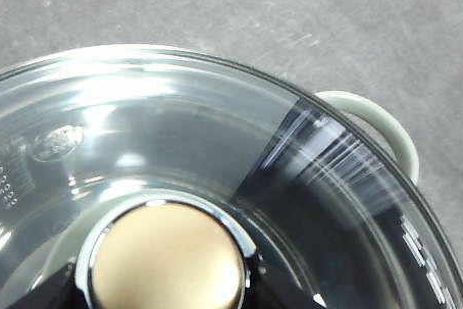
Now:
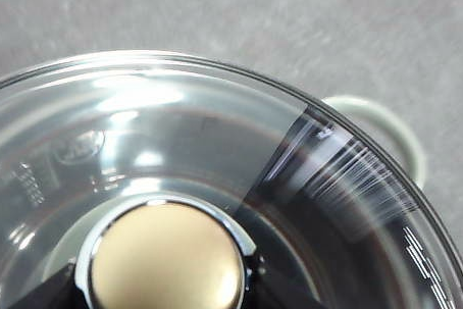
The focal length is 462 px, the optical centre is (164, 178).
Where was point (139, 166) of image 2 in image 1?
[121, 165]
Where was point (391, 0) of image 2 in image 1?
[379, 3]
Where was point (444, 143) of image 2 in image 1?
[434, 147]
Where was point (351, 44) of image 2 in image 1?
[340, 46]
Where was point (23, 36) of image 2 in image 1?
[3, 33]
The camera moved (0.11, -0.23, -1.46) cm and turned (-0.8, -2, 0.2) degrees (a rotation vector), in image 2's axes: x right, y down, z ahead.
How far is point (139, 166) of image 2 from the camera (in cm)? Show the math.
Same point in image 1: (121, 165)
Lens distortion: small
With the camera's turn undone = (121, 165) rotated by (0.8, 2, -0.2) degrees = (137, 159)
Shift in y = 159 − 166 = -7 px, too small to triangulate
Depth ≈ 21.7 cm
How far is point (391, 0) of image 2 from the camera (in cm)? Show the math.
Same point in image 1: (379, 3)
Lens distortion: small
With the camera's turn undone = (379, 3) rotated by (0.8, 2, -0.2) degrees = (400, -8)
Shift in x = 400 − 391 = 9 px, too small to triangulate
Depth ≈ 45.2 cm
